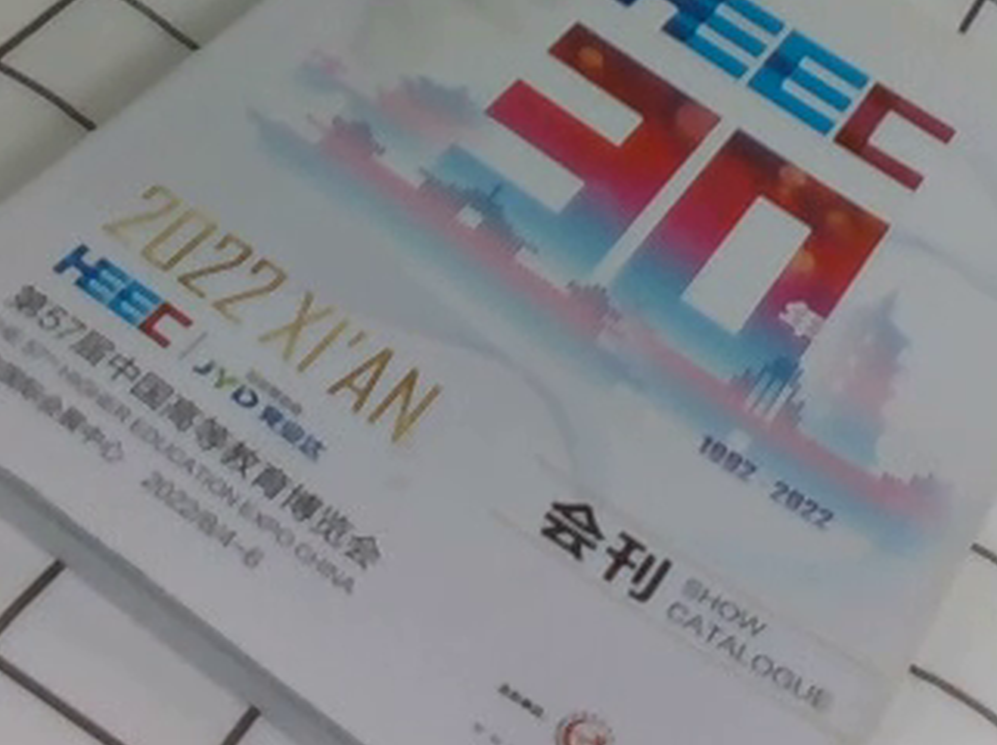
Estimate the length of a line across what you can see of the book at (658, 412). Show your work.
Real size ≈ 21.7 cm
Endpoints: (140, 99), (945, 586)
Apparent size = √((945 - 140)² + (586 - 99)²) = 941 px
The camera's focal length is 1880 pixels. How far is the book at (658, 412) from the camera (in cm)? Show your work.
Distance = focal length × real size / apparent size = 1880 × 21.7 / 941 = 43.4 cm
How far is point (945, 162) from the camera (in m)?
0.521
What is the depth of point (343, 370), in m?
0.415
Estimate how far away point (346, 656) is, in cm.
37.2
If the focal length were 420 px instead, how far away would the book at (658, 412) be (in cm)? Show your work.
Distance = focal length × real size / apparent size = 420 × 21.7 / 941 = 9.7 cm
